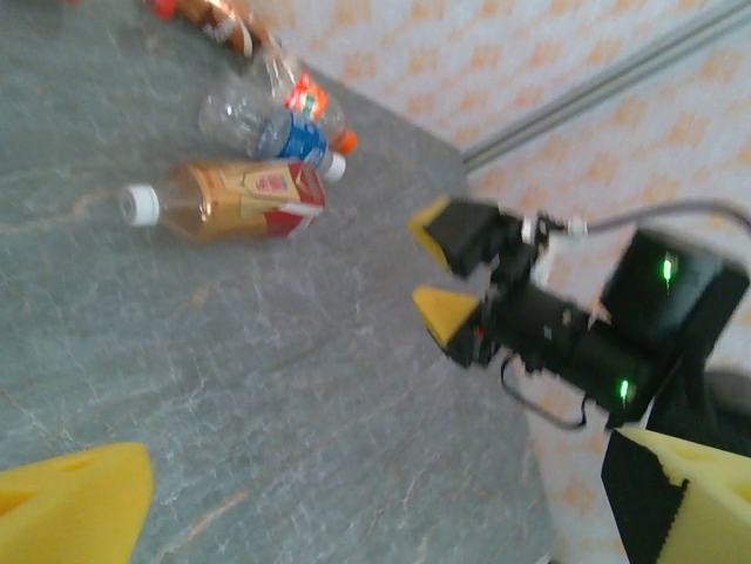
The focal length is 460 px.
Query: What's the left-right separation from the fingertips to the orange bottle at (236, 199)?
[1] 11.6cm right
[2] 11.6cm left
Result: [2]
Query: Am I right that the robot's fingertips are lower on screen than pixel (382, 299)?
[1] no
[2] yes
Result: [2]
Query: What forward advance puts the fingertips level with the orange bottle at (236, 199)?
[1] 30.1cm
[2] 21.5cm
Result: [1]
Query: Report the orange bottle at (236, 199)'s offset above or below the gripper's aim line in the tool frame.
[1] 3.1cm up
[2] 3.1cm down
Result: [2]
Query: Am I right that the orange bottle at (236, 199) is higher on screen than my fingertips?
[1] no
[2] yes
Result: [2]
